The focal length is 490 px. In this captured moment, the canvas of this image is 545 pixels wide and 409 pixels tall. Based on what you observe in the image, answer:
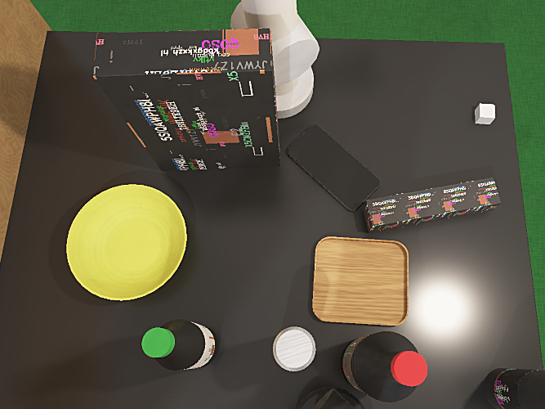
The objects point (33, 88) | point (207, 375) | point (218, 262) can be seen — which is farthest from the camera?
point (33, 88)

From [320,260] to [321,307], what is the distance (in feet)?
0.24

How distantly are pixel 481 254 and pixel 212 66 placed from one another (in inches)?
19.96

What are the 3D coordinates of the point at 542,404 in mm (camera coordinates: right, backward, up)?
(311, -545, -231)

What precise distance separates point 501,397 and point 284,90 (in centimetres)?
55.7

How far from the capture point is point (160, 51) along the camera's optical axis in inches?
21.96

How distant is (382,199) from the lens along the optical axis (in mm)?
751

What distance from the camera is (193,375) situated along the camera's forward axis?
728mm

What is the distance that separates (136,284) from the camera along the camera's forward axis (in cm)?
75.7

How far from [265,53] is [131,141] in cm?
37.8

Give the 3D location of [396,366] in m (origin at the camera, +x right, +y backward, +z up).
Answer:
(0.112, -0.433, -0.146)

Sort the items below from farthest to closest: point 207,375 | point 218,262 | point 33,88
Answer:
point 33,88
point 218,262
point 207,375

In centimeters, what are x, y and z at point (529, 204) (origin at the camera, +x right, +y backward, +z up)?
(86.3, -158.7, -0.1)

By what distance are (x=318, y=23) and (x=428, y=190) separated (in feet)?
4.16

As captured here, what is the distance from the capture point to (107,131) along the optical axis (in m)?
0.85

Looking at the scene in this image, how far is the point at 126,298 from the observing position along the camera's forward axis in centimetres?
72.1

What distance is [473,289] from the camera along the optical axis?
74.3 centimetres

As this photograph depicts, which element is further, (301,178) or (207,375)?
(301,178)

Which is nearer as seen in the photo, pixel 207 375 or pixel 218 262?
pixel 207 375

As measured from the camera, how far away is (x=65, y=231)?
0.80m

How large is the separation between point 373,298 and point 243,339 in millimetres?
206

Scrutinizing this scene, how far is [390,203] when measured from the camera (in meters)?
0.75
